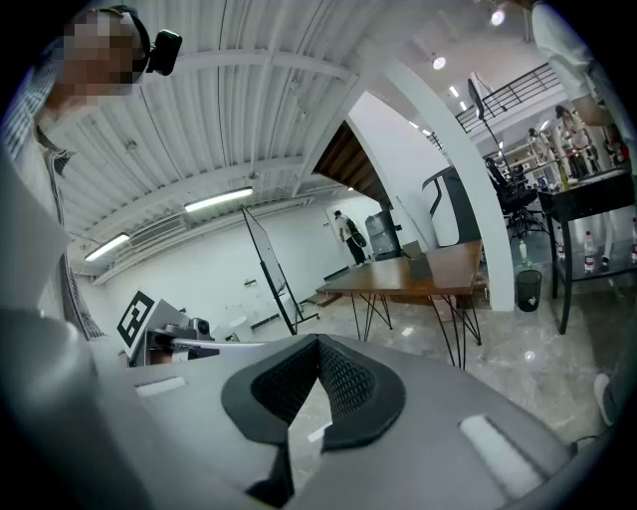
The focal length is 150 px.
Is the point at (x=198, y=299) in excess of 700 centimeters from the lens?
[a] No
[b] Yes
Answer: [a]
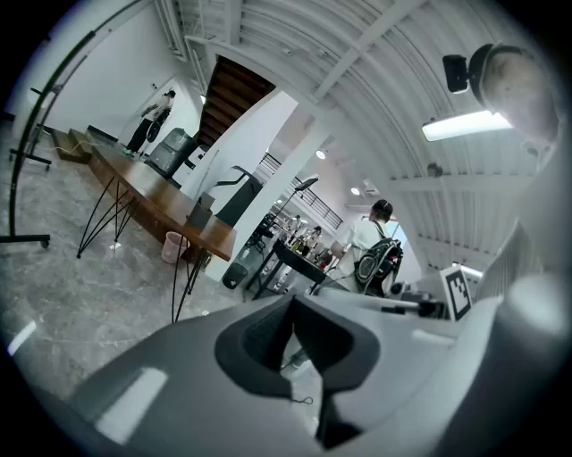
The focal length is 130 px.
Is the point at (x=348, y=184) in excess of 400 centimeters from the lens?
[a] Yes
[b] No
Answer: [a]
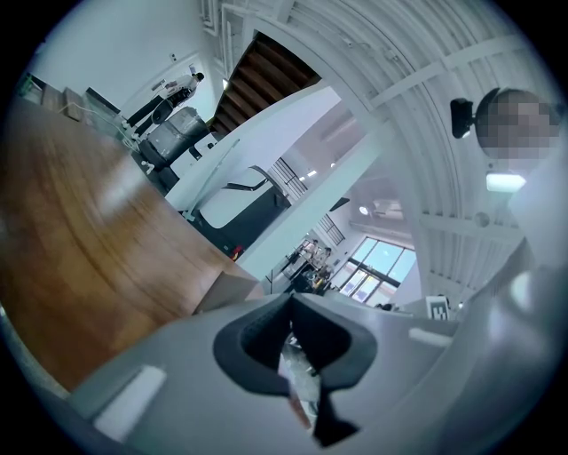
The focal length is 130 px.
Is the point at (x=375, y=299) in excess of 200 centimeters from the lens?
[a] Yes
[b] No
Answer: [a]
